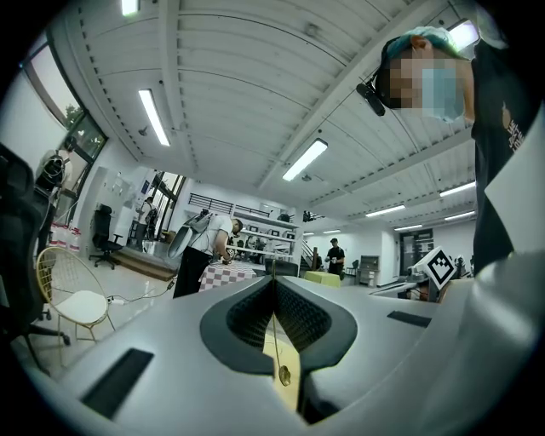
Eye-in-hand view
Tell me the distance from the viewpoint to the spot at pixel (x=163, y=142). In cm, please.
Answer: 176.7 cm.
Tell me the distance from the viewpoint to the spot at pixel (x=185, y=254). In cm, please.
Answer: 141.0 cm.
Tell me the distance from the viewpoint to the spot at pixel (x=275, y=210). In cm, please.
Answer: 549.5 cm.
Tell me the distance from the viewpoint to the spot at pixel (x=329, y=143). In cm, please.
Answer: 204.0 cm.
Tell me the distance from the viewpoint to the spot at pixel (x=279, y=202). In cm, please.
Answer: 430.7 cm.
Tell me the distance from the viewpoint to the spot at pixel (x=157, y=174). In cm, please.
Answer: 405.0 cm.
